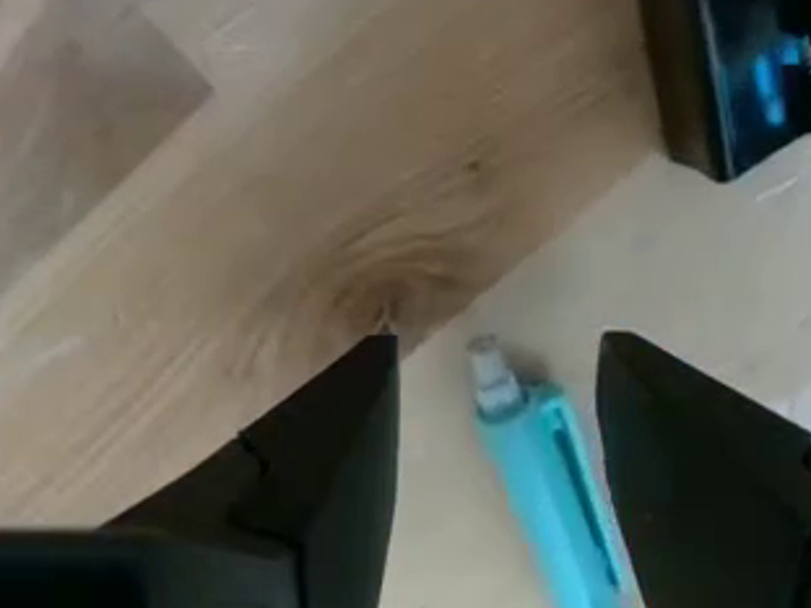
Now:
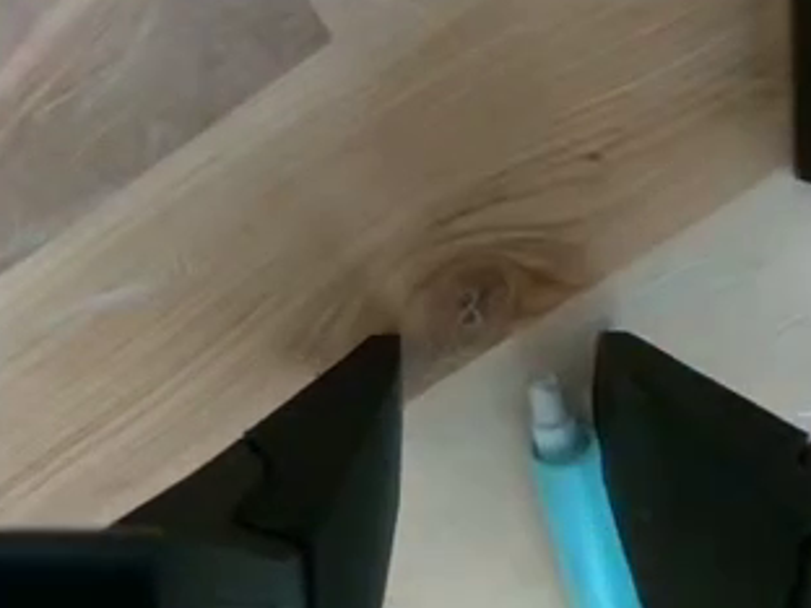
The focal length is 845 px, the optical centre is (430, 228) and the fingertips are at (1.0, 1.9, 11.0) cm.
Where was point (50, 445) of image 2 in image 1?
[19, 494]
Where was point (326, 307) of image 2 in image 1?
[249, 337]
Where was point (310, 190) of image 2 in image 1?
[217, 233]
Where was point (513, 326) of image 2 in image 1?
[428, 328]
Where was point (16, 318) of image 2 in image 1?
out of view
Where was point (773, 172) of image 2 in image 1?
[646, 156]
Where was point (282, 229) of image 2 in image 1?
[197, 272]
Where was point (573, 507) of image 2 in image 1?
[522, 465]
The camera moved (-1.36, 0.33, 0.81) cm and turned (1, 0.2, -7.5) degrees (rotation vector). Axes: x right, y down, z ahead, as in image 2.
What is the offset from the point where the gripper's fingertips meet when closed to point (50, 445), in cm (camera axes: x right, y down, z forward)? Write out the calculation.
In image 1: (19, 494)
Lens distortion: small
With the camera's turn undone = (19, 494) rotated by (-1, -0.2, 7.5) degrees = (-19, 454)
Disparity in x = -19 - 50 = -69 px
Pixels from centre = -19 - 430 = -449 px
Depth = (focal length * move right - pixels from centre * move ahead) / disparity = (845 * (-1.36) - (-449) * 0.81) / (-69) = (-1149.2 - (-363.69)) / (-69) = -785.51 / (-69) = 11.4 cm
Right of the camera = (x - centre x) * depth / focal length = (50 - 430) * 11.4 / 845 = -5.1 cm
Down from the camera = (y - centre y) * depth / focal length = (445 - 228) * 11.4 / 845 = 2.9 cm
From the fingertips = (right, down, depth) - fingertips = (-5.1, 2.9, 11.4) - (1.0, 1.9, 11.0) = (-6.1, 1.0, 0.4) cm
Is that point where the fingertips would close? no
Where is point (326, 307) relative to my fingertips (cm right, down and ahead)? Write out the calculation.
In image 1: (249, 337)
Lens distortion: small
With the camera's turn undone = (249, 337) rotated by (-1, -0.2, 7.5) degrees = (232, 327)
Disparity in x = 232 - 326 = -94 px
Pixels from centre = 232 - 430 = -198 px
Depth = (focal length * move right - pixels from centre * move ahead) / disparity = (845 * (-1.36) - (-198) * 0.81) / (-94) = (-1149.2 - (-160.38)) / (-94) = -988.82 / (-94) = 10.5 cm
Right of the camera = (x - centre x) * depth / focal length = (326 - 430) * 10.5 / 845 = -1.3 cm
Down from the camera = (y - centre y) * depth / focal length = (307 - 228) * 10.5 / 845 = 1.0 cm
From the fingertips = (right, down, depth) - fingertips = (-1.3, 1.0, 10.5) - (1.0, 1.9, 11.0) = (-2.3, -0.9, -0.5) cm
Is that point where the fingertips would close? maybe
